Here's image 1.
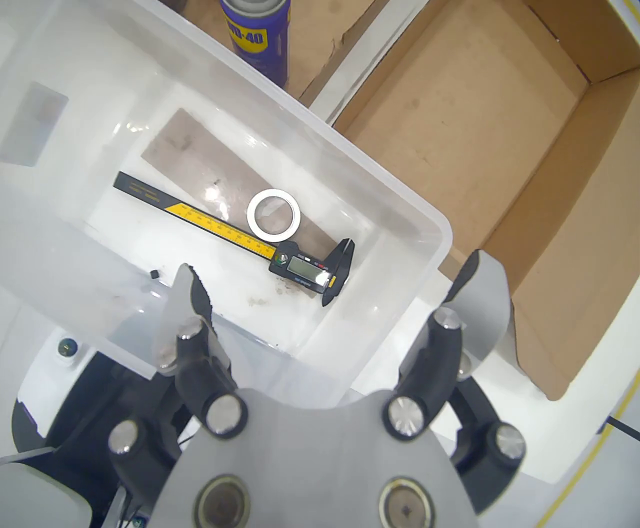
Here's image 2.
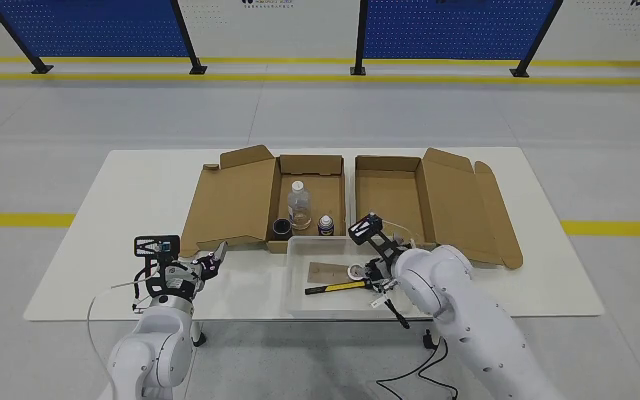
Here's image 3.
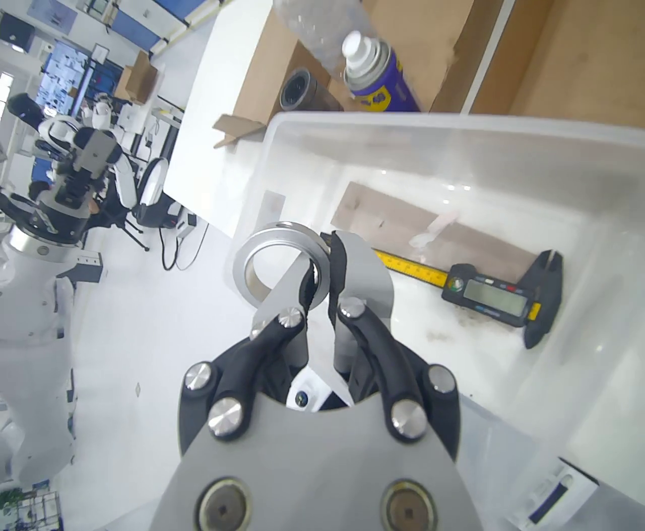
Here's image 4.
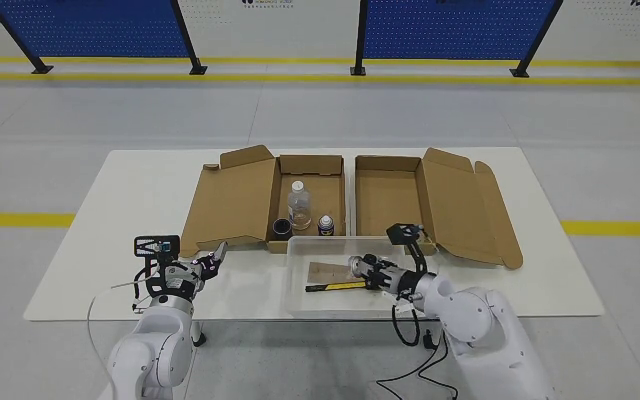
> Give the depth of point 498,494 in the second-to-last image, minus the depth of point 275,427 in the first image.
5.6 centimeters
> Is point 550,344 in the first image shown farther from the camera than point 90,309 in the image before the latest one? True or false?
false
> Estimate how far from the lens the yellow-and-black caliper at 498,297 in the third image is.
17.8 centimeters
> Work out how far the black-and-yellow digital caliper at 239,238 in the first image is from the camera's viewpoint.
22.7 centimeters
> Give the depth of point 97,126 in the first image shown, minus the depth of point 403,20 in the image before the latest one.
-7.2 centimeters
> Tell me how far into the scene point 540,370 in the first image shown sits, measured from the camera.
25.7 centimeters
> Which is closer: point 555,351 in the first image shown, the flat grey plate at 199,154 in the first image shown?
the flat grey plate at 199,154 in the first image shown
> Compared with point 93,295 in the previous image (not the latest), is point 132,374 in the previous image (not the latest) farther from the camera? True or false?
false
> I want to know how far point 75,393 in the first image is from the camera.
58.8 centimeters
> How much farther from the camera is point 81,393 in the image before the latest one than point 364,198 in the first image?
310.8 centimeters
